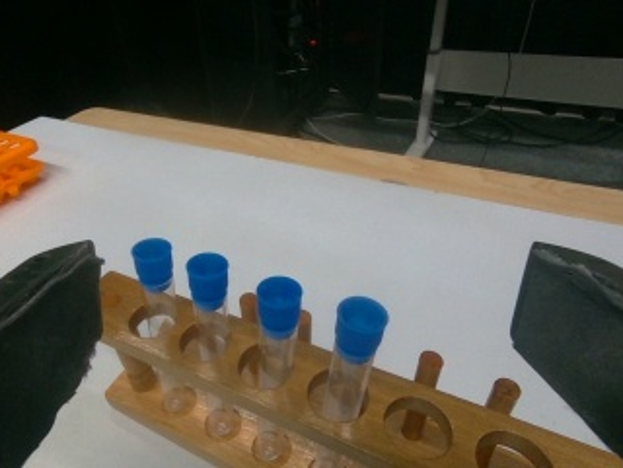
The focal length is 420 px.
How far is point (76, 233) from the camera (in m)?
0.404
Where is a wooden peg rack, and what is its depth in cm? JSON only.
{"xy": [474, 435], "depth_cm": 14.0}
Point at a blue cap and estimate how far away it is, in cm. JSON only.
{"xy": [279, 289], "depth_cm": 15.2}
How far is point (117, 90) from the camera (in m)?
1.638
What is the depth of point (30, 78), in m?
1.300
